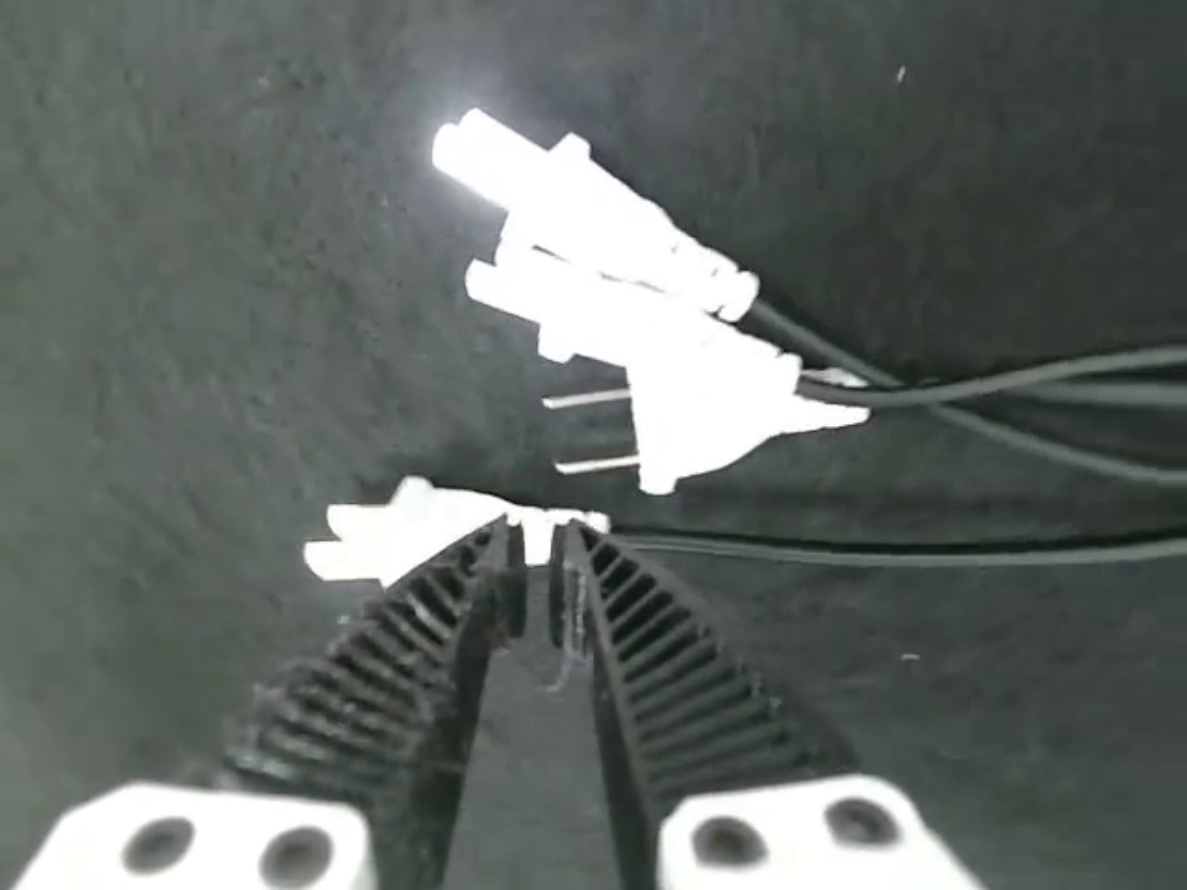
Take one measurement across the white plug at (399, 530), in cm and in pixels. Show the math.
True span ≈ 5.5 cm
Endpoints: (304, 544), (561, 508)
Span in pixels = √((561 - 304)² + (544 - 508)²) = 260 px
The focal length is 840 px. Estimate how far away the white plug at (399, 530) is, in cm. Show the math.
Depth = focal length × true span / span in pixels = 840 × 5.5 / 260 = 17.8 cm
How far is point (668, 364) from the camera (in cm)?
14.1
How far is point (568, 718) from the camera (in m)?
0.18
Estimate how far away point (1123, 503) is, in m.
0.14
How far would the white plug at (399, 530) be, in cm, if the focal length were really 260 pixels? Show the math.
Depth = focal length × true span / span in pixels = 260 × 5.5 / 260 = 5.5 cm
